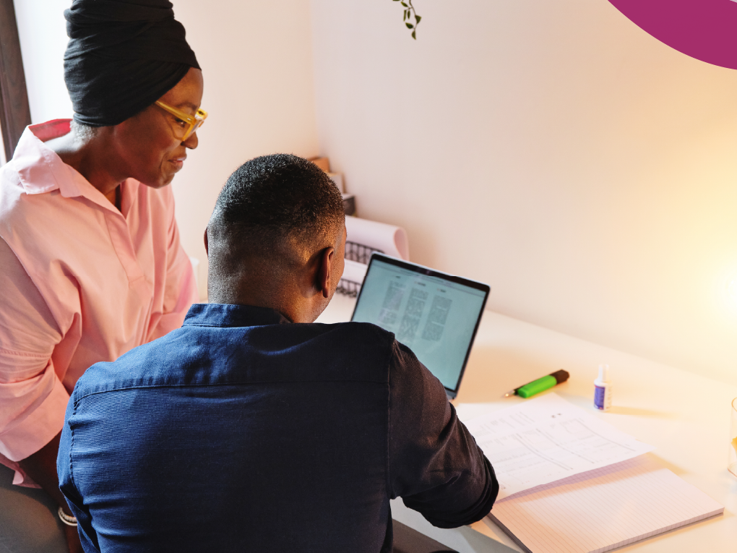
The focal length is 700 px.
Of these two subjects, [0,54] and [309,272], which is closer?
[309,272]

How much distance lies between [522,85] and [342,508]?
1.17 m

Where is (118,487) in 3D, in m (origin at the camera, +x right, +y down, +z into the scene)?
(-0.28, 0.24, 0.80)

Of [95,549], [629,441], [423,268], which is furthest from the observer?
[423,268]

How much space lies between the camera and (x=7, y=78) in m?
1.89

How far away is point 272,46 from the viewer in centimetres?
204

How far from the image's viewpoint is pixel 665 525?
103cm

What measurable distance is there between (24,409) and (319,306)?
2.07 ft

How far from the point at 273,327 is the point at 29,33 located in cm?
148

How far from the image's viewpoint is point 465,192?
6.00 feet

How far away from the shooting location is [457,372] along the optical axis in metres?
1.45

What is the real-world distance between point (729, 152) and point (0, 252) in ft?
4.39

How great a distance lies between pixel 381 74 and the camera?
192 centimetres

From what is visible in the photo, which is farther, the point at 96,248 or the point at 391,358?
the point at 96,248

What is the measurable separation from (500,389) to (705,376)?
46 centimetres

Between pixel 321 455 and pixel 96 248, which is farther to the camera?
pixel 96 248

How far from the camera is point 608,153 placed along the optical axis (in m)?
1.51

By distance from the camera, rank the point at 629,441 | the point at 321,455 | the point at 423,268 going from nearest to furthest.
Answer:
the point at 321,455, the point at 629,441, the point at 423,268

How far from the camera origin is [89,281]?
1.25 m

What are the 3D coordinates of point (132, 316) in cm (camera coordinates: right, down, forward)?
(-46, 8, 139)

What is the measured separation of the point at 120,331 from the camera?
134 centimetres

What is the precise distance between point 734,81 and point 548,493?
0.84 metres

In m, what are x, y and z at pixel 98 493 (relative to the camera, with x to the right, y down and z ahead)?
(-0.31, 0.25, 0.82)
